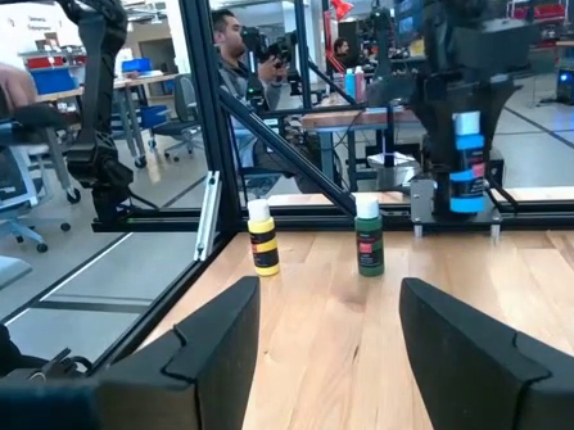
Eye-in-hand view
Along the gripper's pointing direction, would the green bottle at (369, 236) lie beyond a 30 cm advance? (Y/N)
Y.
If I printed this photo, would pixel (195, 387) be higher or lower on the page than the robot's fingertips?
Lower.
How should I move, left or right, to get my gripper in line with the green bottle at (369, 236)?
Right.
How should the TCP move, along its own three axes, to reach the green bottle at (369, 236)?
Right: 7.7 cm; down: 13.7 cm; forward: 37.4 cm.
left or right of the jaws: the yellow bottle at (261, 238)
Left.
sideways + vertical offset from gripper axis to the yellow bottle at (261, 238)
Left: 5.6 cm; down: 15.0 cm.
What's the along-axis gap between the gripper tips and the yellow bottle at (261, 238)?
40.1 cm.
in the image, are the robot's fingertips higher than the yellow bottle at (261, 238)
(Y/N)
N.
